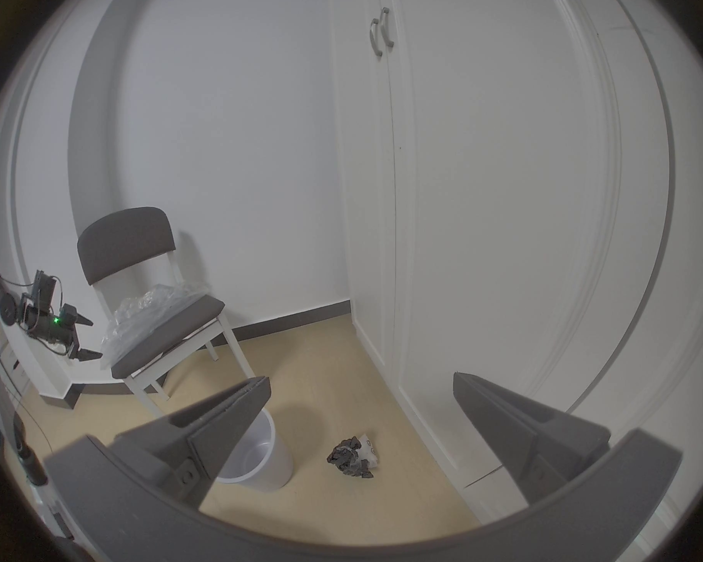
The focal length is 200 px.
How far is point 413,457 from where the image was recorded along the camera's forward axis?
47.9cm

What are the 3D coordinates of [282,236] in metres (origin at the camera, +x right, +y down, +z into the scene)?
(-0.327, -0.208, 0.896)

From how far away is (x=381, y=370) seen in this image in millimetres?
736

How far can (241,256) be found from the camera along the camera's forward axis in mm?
867

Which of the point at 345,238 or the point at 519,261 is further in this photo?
the point at 345,238

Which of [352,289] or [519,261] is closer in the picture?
[519,261]

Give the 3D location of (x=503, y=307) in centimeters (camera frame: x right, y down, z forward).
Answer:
(18.7, 3.3, 20.4)

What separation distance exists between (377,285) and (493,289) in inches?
14.43

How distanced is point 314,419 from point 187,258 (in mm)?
889

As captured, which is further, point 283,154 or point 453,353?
point 283,154

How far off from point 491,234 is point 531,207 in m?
0.06

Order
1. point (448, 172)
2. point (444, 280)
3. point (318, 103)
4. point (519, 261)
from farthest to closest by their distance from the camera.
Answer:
1. point (318, 103)
2. point (444, 280)
3. point (448, 172)
4. point (519, 261)

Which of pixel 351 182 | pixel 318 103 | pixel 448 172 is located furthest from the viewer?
pixel 318 103

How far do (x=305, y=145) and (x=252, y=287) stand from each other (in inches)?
28.40

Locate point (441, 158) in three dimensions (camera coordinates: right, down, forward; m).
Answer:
(0.126, -0.174, 0.237)

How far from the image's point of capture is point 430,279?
33.8 cm

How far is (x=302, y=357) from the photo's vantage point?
914mm

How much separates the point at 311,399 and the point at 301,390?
0.07 metres

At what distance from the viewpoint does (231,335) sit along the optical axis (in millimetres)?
594

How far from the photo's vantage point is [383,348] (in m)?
0.64

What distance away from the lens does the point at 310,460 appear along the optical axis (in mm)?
491

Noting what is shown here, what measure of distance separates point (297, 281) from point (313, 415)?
25.01 inches

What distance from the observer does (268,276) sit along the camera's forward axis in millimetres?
952
